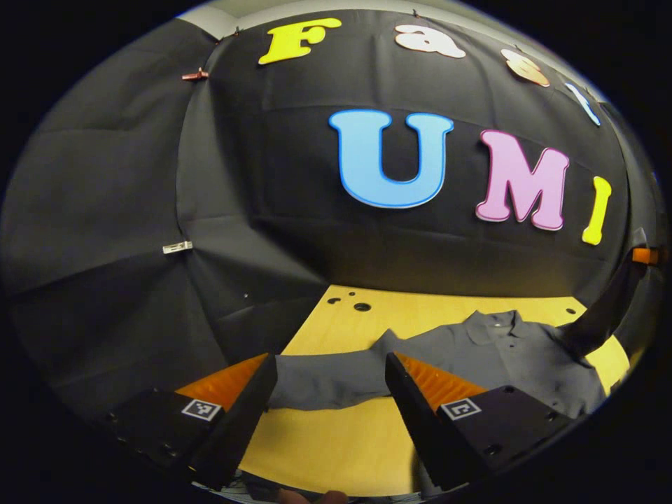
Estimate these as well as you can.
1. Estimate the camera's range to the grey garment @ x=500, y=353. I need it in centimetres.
37.9 cm.
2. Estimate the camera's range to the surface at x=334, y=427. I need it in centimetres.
25.0 cm.
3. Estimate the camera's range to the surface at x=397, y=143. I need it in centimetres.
51.5 cm.
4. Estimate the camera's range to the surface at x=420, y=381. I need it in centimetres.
9.9 cm.
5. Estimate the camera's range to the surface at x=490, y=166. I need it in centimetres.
47.2 cm.
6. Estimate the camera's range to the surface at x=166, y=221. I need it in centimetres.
48.9 cm.
